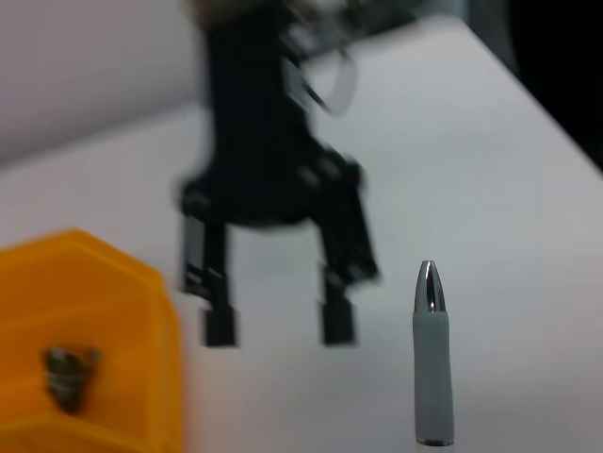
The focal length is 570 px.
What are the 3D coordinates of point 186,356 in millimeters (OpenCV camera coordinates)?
(-82, 95, 430)

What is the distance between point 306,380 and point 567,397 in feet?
0.53

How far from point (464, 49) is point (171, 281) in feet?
1.20

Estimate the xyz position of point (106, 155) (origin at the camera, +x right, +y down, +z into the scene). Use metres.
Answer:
(-0.201, -0.079, 0.615)

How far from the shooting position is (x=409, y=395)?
369 mm

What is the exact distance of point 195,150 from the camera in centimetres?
58.4

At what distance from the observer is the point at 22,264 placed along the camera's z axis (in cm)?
37.9

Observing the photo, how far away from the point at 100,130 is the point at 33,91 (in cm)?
10.0

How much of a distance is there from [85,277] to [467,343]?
0.862 feet

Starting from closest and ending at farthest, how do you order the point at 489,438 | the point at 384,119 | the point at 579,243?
the point at 489,438, the point at 579,243, the point at 384,119

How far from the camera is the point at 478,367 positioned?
37.0 cm

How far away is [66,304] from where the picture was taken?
1.346 ft

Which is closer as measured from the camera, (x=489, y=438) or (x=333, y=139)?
(x=489, y=438)

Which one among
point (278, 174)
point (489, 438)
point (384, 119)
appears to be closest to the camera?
point (278, 174)

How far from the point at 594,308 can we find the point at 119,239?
1.277 ft

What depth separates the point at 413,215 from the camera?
463 millimetres

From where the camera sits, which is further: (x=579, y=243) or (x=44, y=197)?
(x=44, y=197)

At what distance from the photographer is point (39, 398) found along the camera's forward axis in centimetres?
43.3

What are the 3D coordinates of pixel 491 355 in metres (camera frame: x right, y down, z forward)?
(0.126, 0.081, 0.373)

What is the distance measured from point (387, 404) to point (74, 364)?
0.755 ft

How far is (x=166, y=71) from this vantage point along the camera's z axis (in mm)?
689

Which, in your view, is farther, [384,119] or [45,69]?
[45,69]

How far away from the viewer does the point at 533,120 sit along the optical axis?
49.5 centimetres
